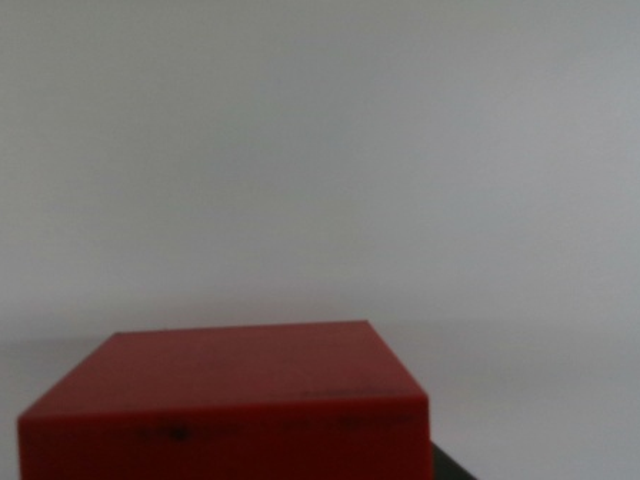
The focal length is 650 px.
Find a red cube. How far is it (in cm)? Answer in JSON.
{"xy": [226, 403], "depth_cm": 9.6}
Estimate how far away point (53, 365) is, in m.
0.159
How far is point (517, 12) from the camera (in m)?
0.151
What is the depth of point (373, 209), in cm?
15.2
